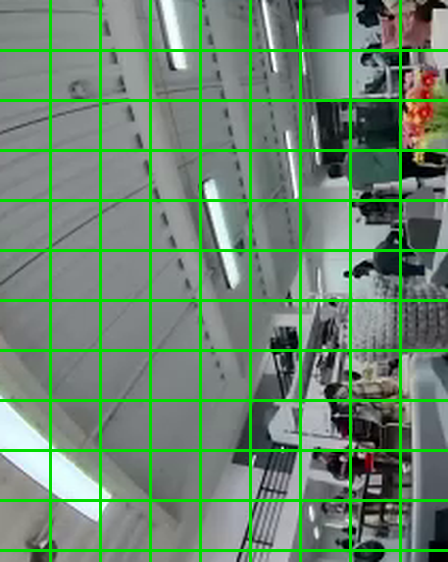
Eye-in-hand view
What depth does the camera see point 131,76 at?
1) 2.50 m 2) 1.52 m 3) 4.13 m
1
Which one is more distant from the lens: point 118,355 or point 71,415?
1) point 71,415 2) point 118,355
2
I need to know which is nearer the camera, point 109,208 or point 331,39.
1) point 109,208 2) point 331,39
1
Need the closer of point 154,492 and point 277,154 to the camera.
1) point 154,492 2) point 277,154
1
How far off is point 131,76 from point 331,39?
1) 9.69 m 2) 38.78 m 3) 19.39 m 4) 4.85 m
4
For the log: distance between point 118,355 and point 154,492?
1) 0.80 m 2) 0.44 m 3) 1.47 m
3
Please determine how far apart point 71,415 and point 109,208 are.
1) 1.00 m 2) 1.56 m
2
